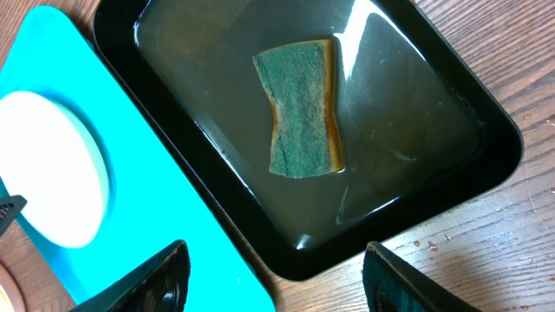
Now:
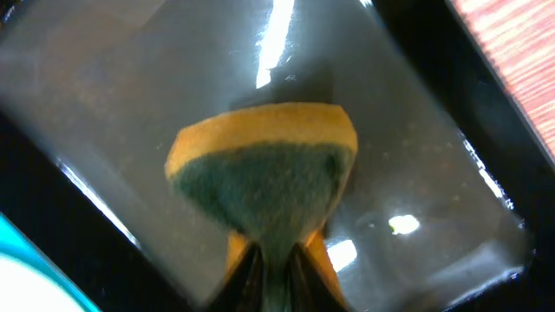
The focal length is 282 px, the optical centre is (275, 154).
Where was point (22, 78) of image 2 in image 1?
[153, 35]
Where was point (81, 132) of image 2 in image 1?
[181, 65]
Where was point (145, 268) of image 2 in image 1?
[213, 153]
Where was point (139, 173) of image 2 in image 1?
[211, 90]
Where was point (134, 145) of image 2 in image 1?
[209, 72]
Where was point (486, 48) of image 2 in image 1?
out of view
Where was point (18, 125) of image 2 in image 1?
[150, 63]
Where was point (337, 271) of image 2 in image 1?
hidden
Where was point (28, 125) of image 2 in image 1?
[155, 63]
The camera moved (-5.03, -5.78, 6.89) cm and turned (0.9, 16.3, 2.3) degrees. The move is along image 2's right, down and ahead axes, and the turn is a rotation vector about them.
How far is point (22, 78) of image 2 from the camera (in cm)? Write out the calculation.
In image 1: (153, 35)
Lens distortion: small
Corrected for the turn = (153, 35) rotated by (-0.9, -16.3, -2.3) degrees = (36, 25)
Parallax in y = 25 - 78 = -53 px
Pixels from centre = 25 - 154 = -129 px
Depth = (focal length * move down - pixels from centre * move ahead) / parallax = (282 * (-5.78) - (-129) * 6.89) / (-53) = (-1629.96 - (-888.81)) / (-53) = -741.15 / (-53) = 14.0 cm
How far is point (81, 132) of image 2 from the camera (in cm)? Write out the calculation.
In image 1: (181, 65)
Lens distortion: small
Corrected for the turn = (181, 65) rotated by (-0.9, -16.3, -2.3) degrees = (76, 63)
Parallax in y = 63 - 132 = -69 px
Pixels from centre = 63 - 154 = -91 px
Depth = (focal length * move down - pixels from centre * move ahead) / parallax = (282 * (-5.78) - (-91) * 6.89) / (-69) = (-1629.96 - (-626.99)) / (-69) = -1002.97 / (-69) = 14.5 cm
